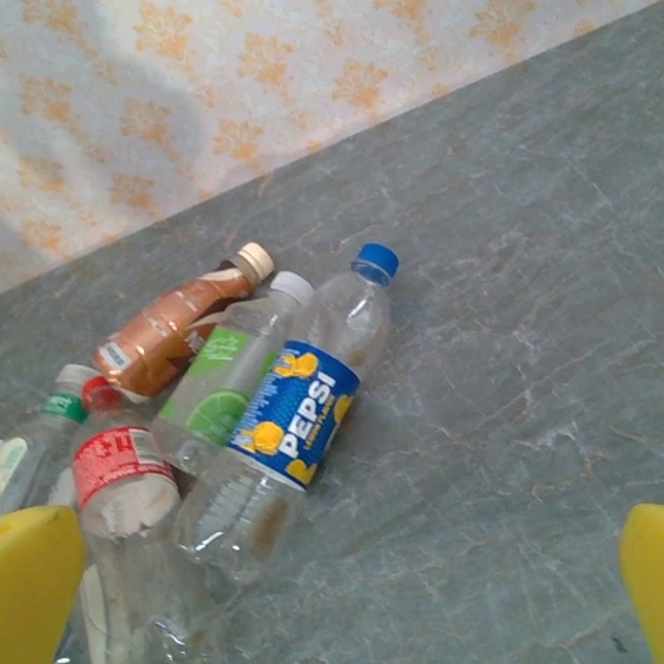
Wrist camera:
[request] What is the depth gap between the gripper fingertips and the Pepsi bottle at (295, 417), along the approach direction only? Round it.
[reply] 20 centimeters.
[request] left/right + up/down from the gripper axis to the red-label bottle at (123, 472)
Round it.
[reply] Left 15 centimeters, down 16 centimeters.
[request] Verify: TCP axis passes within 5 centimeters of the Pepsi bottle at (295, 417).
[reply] No.
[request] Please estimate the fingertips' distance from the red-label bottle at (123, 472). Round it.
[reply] 30 centimeters.
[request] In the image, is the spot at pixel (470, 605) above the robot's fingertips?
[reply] No.
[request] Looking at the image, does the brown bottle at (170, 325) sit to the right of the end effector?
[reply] No.
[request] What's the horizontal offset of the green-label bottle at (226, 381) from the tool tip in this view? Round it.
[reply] Left 8 centimeters.
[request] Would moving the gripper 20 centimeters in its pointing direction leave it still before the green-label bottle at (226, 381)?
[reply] Yes.
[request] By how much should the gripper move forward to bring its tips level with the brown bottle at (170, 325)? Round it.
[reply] 31 centimeters.
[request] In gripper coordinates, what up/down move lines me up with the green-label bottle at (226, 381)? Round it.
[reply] Down 12 centimeters.
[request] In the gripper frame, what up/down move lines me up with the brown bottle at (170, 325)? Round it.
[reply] Down 11 centimeters.
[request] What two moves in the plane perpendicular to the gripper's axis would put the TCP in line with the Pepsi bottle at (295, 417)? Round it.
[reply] Left 3 centimeters, down 11 centimeters.
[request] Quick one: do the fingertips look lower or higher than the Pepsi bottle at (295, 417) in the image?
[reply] Lower.
